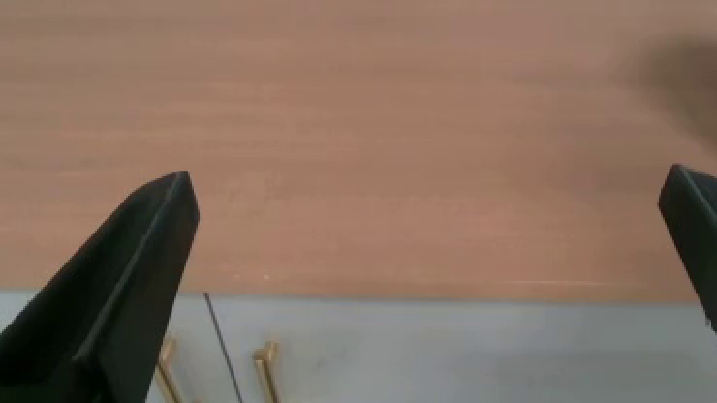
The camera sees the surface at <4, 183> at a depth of 49.7cm.
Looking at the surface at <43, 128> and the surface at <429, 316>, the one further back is the surface at <43, 128>.
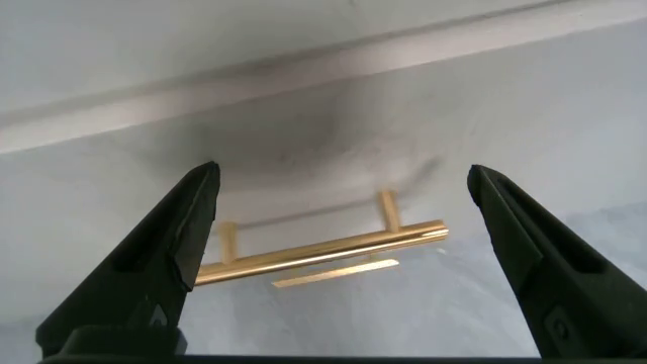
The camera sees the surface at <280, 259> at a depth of 20.0cm.
